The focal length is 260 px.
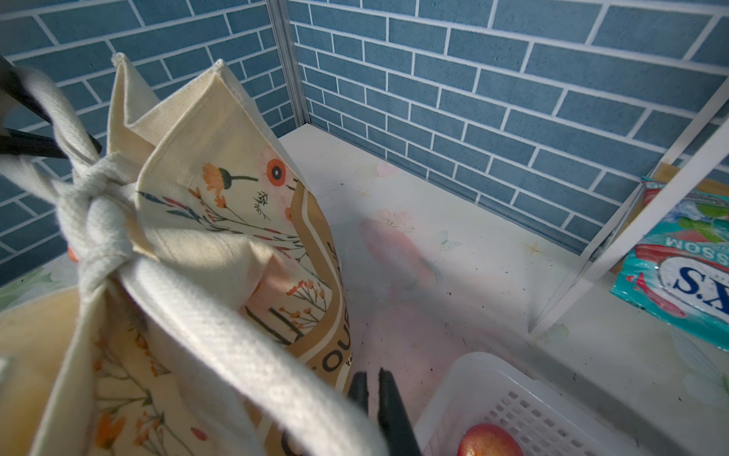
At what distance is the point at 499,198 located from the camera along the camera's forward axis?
50.7 centimetres

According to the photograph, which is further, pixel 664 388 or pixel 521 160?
pixel 521 160

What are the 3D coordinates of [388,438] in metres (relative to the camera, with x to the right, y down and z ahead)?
(0.005, 0.048, 0.067)

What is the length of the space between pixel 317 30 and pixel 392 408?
0.71 meters

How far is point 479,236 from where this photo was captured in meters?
0.47

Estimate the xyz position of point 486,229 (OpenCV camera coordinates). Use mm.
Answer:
(214, -16, 476)

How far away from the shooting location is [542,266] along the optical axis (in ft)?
1.39

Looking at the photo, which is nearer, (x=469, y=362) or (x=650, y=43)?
(x=469, y=362)

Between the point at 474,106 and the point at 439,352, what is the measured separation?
0.38m

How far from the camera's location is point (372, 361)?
33.9cm

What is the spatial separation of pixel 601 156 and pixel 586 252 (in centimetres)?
15.5

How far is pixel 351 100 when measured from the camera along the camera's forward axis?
62.8cm

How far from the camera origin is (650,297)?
191 mm

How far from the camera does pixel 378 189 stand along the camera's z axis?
21.85 inches

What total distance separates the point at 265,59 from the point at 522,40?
580 millimetres

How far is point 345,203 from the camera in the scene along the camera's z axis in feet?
1.74

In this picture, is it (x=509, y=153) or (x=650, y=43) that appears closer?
(x=650, y=43)

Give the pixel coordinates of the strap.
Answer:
[236, 335]
